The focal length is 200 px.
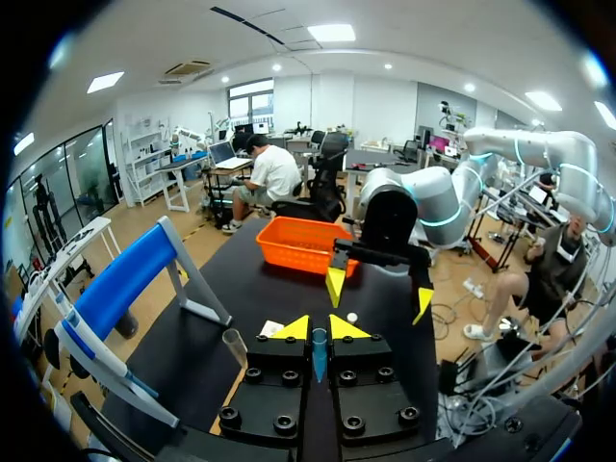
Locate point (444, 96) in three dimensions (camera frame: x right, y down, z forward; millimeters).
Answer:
(3143, -3613, 3418)

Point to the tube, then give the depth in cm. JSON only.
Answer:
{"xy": [236, 347], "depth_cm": 19.7}

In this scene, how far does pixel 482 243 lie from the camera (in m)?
2.145

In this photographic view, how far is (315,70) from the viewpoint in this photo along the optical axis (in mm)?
3612

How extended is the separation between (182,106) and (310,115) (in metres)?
3.336

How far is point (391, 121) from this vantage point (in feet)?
13.562

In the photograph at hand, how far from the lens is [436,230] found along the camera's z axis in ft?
1.168

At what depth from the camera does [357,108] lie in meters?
4.117

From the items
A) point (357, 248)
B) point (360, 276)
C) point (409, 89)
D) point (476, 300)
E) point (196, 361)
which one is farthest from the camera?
point (409, 89)

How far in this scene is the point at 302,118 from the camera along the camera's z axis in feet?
14.955

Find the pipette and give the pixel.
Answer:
[318, 355]

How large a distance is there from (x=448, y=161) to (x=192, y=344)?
5.008 m

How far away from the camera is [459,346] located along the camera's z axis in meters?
1.036

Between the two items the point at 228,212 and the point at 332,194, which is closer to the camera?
the point at 332,194

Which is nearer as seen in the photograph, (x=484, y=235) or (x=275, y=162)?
(x=275, y=162)

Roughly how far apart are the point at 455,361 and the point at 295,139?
13.834ft

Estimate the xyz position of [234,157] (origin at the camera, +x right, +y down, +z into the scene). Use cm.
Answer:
(-97.5, -97.3, 209.3)

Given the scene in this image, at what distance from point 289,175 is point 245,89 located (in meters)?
4.915

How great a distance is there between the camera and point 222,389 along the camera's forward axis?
28.9 cm
